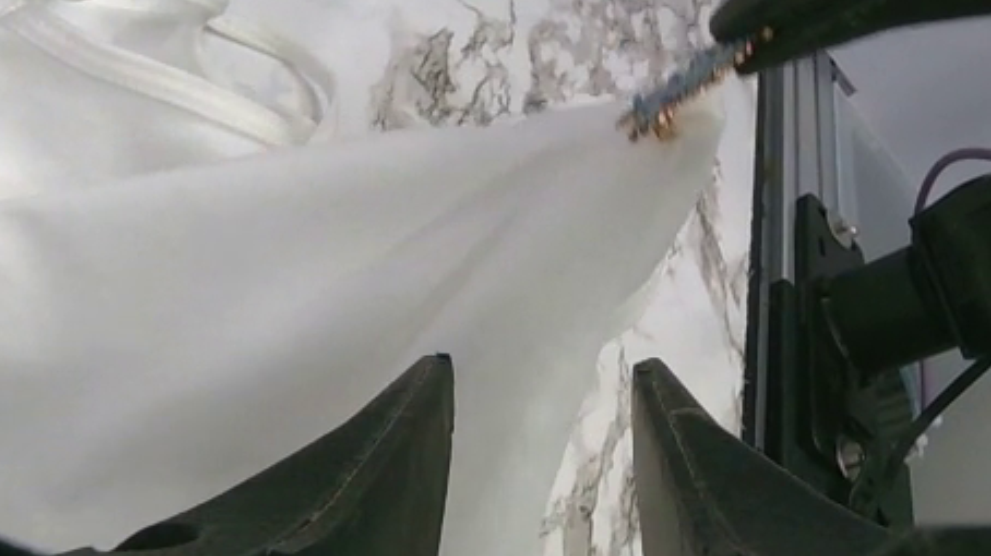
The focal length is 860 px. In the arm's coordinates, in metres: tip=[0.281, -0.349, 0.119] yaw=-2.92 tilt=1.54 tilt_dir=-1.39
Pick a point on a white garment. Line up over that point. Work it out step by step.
White garment: at (138, 297)
Spot straight below the gripper: (261, 524)
Offset right in the image ≈ -0.046 m
Offset up in the image ≈ 0.040 m
Image right, in the arm's axes = (cos(yaw), sin(yaw)) = (cos(-2.92), sin(-2.92)) = (-0.976, -0.220)
Image up, in the arm's axes = (-sin(yaw), cos(yaw)) = (0.220, -0.976)
Move = offset right · image right + offset up · image up = -0.046 · (-0.976, -0.220) + 0.040 · (0.220, -0.976) = (0.054, -0.029) m
New position = tip + move = (0.281, -0.349) + (0.054, -0.029) = (0.335, -0.378) m
Length of the move = √(0.054² + (-0.029)²) = 0.061 m
Lined up already (within 0.02 m)? 0.061 ≥ 0.02, so no
